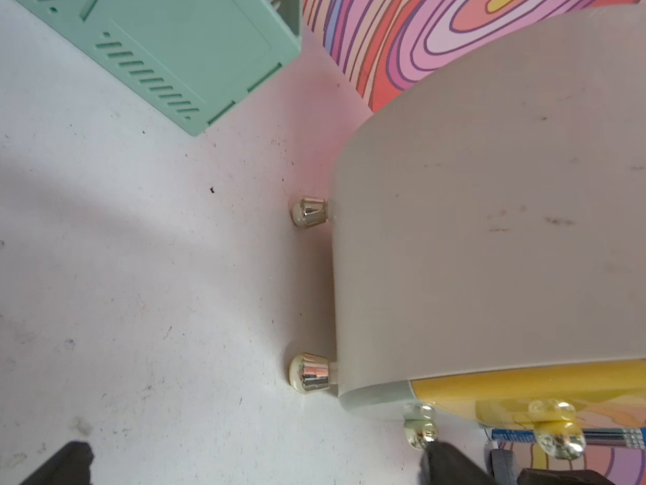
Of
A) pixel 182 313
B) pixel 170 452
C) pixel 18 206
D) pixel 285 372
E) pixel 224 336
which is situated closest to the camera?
pixel 18 206

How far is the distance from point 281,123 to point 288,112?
2.5cm

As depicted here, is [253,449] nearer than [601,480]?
Yes

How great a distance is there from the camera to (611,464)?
662 mm

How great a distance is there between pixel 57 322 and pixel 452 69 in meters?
0.231

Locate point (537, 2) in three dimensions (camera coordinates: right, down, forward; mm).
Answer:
(270, -290, 539)

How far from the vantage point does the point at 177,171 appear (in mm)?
205

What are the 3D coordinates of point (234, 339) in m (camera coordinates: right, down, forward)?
(-0.055, 0.056, 0.208)

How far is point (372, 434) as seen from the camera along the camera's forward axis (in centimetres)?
31.9

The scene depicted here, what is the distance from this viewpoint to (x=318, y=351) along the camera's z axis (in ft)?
0.926

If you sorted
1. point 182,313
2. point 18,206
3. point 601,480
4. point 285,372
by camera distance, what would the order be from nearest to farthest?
point 18,206, point 182,313, point 285,372, point 601,480

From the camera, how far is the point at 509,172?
18.5 centimetres

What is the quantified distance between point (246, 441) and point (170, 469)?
0.171 ft

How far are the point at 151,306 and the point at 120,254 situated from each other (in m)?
0.029

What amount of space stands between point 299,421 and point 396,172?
0.165 meters

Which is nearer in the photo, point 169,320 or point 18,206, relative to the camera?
point 18,206

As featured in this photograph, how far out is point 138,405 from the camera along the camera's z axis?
0.145m

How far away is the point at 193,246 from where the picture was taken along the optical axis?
0.199 metres

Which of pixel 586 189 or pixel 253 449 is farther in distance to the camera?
pixel 253 449

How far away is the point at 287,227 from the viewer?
293 millimetres

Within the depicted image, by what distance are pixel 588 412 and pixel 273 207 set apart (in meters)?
0.225

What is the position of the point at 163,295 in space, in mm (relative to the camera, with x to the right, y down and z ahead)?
(-85, 27, 173)

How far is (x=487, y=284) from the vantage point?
6.83 inches
